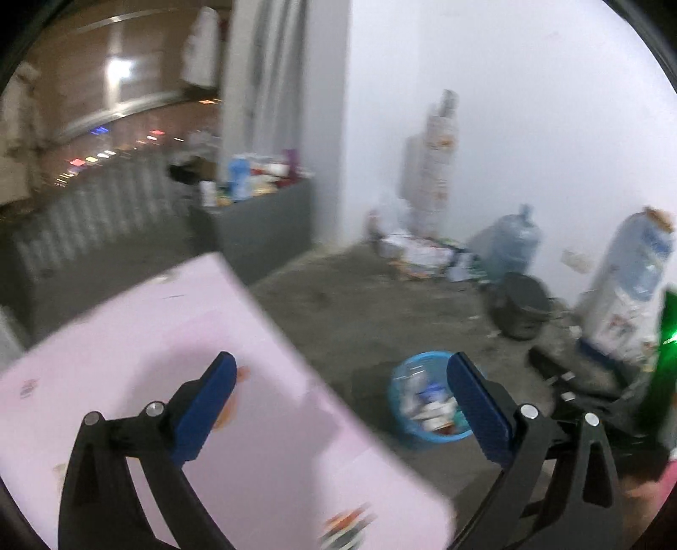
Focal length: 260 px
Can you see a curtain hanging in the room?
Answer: Yes, a grey one.
is the camera less than 30 inches away from pixel 495,175
Return a boolean.
Answer: false
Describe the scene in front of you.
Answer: A pale pink surface with scattered printed pictures fills the lower left, with two dark gripper fingers in front of it. Beyond it is a bare grey floor with a blue basket of rubbish, a dark bucket and large water bottles along a white wall. On the left, a railing looks out on a dark area with coloured lights.
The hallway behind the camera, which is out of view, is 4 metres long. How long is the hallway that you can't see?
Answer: 4 metres
Could you estimate how far the black bucket at 525,309 is from the camera?
Answer: The depth is 34.1 inches.
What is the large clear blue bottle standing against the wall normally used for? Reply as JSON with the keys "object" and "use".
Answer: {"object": "large water bottle", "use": "storing and supplying drinking water"}
Which object, the pink table at 237,423 or the small blue trash bin at 427,436, has more distance to the camera?
Answer: The small blue trash bin sits farther back.
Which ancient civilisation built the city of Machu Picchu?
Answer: The Inca civilisation built Machu Picchu.
